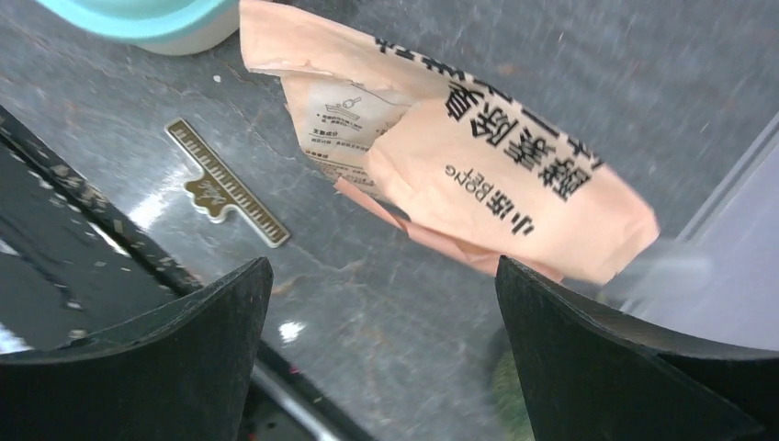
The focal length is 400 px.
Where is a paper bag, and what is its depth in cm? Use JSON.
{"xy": [423, 140], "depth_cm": 25.8}
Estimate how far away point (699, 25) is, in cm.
45.1
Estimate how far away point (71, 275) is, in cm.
35.2
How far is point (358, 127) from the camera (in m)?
0.285
